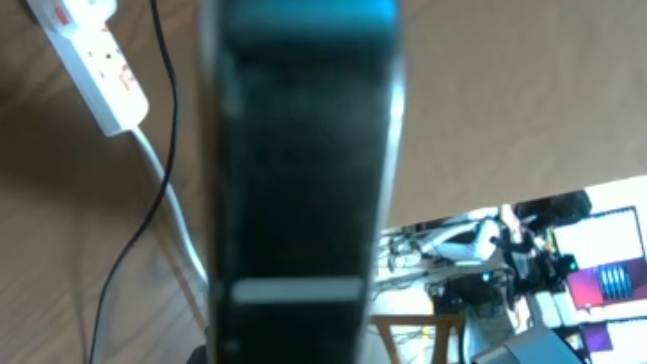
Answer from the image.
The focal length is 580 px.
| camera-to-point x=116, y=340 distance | 1.7 feet |
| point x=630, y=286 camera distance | 9.0 feet |
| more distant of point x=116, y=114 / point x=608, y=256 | point x=608, y=256 |
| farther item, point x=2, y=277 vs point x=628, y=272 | point x=628, y=272 |
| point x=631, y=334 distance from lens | 9.6 feet |
